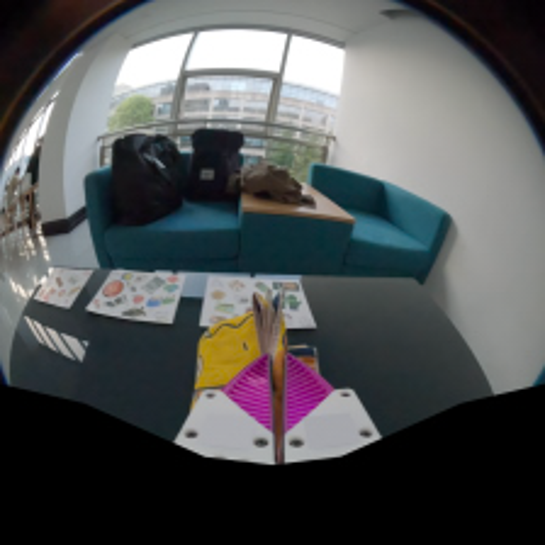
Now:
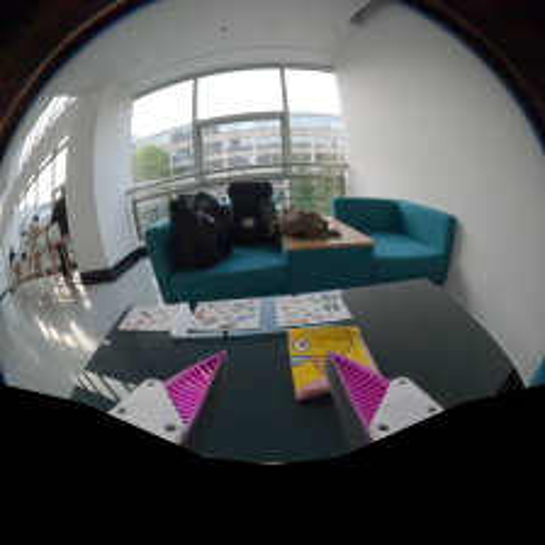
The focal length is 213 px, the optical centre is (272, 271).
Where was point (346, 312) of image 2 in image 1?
[307, 313]
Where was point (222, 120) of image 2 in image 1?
[211, 72]
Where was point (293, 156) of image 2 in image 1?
[277, 118]
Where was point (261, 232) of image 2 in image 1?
[219, 187]
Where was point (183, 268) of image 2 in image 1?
[119, 222]
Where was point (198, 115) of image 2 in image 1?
[187, 65]
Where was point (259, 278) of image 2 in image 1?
[203, 242]
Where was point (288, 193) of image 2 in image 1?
[264, 155]
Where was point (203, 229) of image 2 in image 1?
[147, 176]
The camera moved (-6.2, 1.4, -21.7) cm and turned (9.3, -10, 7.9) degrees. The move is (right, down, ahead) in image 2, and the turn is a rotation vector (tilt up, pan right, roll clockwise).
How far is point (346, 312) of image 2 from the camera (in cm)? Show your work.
In image 1: (307, 313)
Lens distortion: small
Without the rotation = (307, 313) rotated by (-9.3, 10, -7.9) degrees = (358, 345)
Shift in y = 345 - 312 = 33 px
Pixels from centre = 345 - 271 = 74 px
Depth = (focal length * move down - pixels from centre * move ahead) / shift = (213 * 1.4 - 74 * (-21.7)) / 33 = (298.2 - (-1605.8)) / 33 = 1904 / 33 = 57.7 cm
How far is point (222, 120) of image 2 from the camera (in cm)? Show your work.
In image 1: (211, 72)
Lens distortion: too large to triangulate
Estimated depth ~ 243.9 cm
